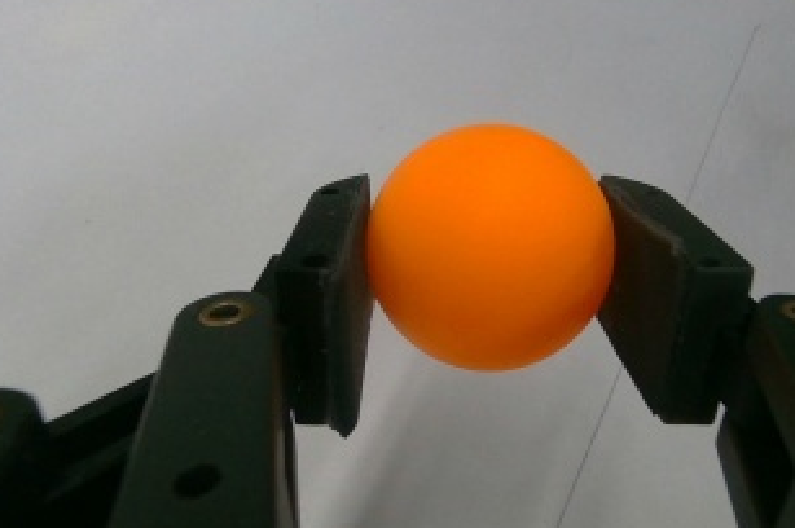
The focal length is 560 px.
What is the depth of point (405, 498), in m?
0.144
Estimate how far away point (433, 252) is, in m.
0.091
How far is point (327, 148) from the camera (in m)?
0.200
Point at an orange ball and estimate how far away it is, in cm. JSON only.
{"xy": [490, 239], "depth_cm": 8.9}
